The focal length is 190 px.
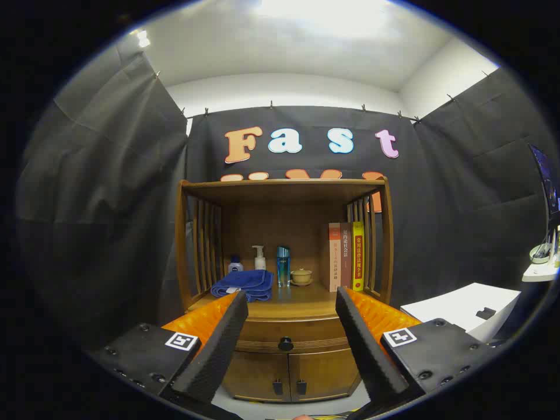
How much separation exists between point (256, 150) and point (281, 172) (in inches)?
11.01

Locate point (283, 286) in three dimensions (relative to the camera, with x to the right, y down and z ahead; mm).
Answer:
(12, 352, 710)

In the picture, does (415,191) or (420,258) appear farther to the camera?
(415,191)

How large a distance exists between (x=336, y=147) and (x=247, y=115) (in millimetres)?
817

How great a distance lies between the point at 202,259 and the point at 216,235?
6.37 inches

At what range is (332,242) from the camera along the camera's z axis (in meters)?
0.641

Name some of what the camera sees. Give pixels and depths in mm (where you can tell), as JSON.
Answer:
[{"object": "folded blue towel", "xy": [243, 284], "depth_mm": 573}, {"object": "cabinet", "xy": [286, 361]}, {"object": "white pump bottle", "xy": [259, 258], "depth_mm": 771}, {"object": "tall blue bottle", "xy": [283, 265], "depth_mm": 746}, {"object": "white table", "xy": [461, 309]}, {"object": "countertop", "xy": [304, 297], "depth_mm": 579}]

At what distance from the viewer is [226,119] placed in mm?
1439

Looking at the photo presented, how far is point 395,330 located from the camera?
2.39 inches

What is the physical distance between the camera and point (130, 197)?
72.8 centimetres

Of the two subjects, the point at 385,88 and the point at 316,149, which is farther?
the point at 385,88

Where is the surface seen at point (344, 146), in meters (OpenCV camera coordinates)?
(0.496, -0.581, 1.361)

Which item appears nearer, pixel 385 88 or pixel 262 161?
pixel 262 161

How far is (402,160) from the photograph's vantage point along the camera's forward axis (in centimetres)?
135.7

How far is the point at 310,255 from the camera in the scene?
80.9cm

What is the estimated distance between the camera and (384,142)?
4.579 ft

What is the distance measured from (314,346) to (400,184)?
4.702 ft

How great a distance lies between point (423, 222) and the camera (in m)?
1.226
